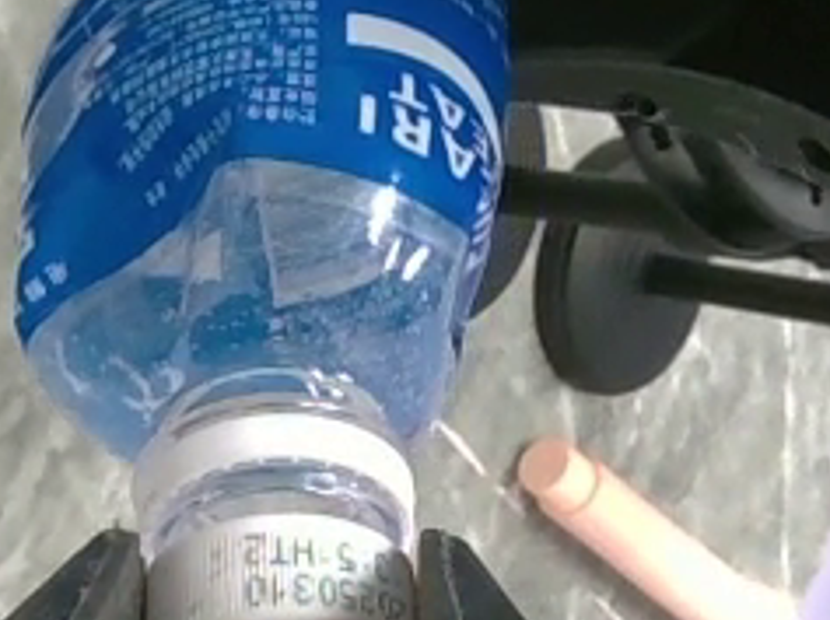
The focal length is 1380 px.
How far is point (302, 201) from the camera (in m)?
0.17
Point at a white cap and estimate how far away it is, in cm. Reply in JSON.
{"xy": [281, 614], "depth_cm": 13.5}
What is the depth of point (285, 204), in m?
0.17
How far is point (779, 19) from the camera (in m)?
0.20
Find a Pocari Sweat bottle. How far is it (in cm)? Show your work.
Position in the image: (267, 106)
Endpoints: (18, 283), (466, 306)
Size in pixels = sqrt((466 - 18)^2 + (306 - 283)^2) = 449 px
Real size ≈ 5.9 cm
Distance from the camera = focal length * real size / size in pixels = 1380 * 5.9 / 449 = 18.1 cm
